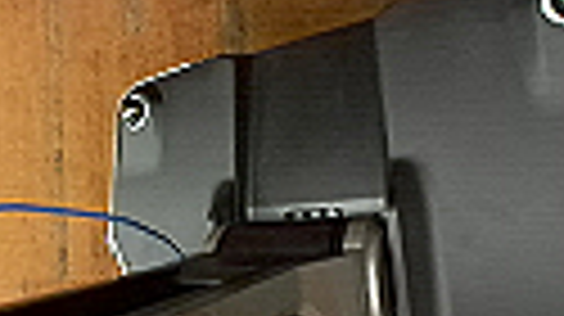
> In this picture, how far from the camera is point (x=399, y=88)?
0.435m.
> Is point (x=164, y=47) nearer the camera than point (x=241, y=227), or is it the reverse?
Point (x=241, y=227).
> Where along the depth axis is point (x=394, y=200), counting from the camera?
0.399m.
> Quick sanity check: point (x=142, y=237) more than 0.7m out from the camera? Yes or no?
No.
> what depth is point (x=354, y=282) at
0.323m.
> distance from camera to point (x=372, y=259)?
0.333m.
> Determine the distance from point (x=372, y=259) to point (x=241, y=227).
0.132m.
